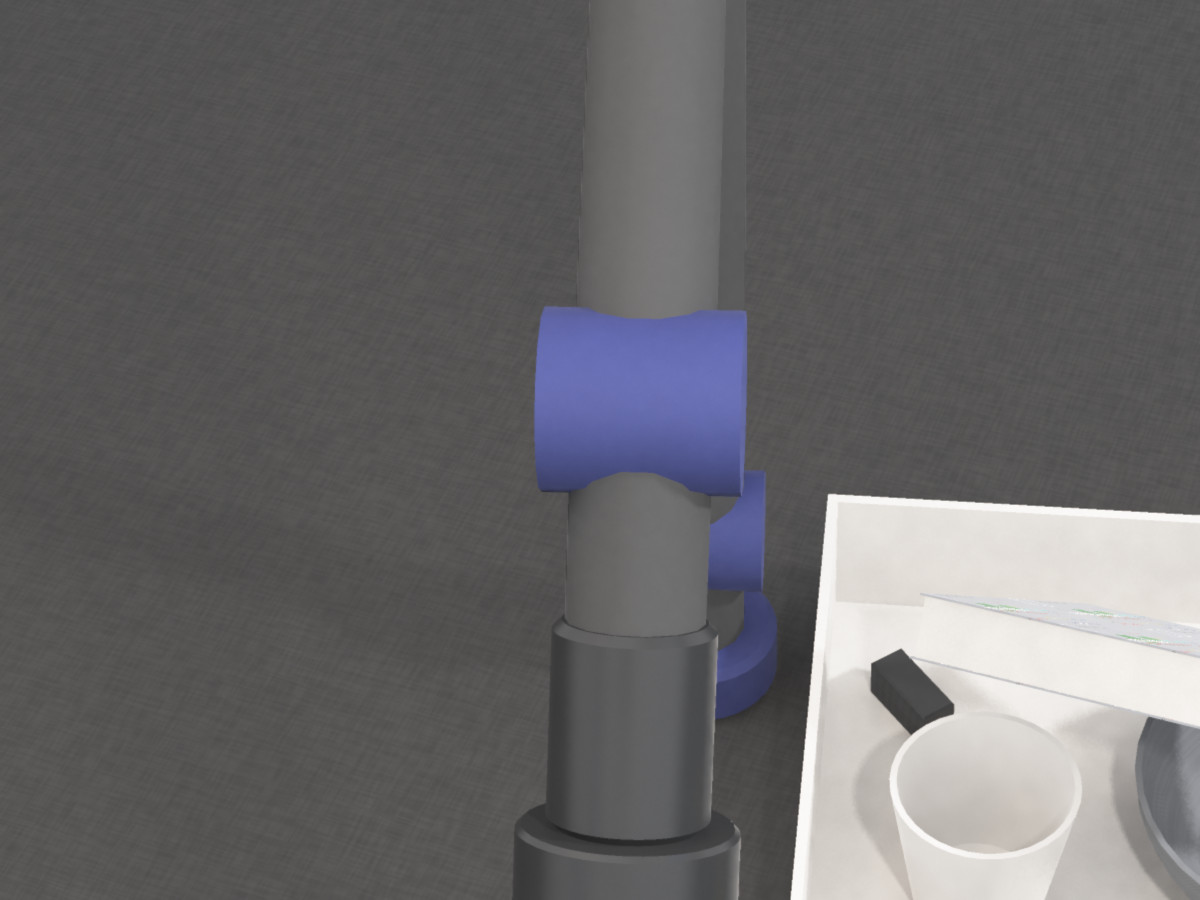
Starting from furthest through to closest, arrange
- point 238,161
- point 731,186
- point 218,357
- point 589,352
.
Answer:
point 238,161
point 218,357
point 731,186
point 589,352

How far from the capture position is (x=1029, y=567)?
1.66 meters

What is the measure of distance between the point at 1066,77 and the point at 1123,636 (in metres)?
0.64

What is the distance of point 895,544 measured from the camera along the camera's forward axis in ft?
5.44

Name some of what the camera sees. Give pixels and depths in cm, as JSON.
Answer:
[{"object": "block", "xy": [908, 692], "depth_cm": 161.5}]

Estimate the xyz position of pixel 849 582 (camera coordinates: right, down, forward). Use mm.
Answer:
(126, 67, 1680)

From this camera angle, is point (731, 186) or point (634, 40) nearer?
point (634, 40)

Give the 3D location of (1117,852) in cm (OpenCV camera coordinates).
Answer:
(24.4, 19.0, 157.0)

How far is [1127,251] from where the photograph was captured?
187.9 centimetres

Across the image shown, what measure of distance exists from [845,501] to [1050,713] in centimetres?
14.4

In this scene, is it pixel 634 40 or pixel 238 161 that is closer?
pixel 634 40

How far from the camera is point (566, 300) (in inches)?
73.43

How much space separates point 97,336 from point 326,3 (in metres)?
0.32

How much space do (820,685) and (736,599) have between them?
0.08 metres

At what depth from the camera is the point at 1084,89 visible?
198.4 cm

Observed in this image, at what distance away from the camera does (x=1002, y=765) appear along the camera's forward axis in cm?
154.2

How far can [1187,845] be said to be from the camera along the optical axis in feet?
5.09

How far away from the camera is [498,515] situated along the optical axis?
174.7 centimetres
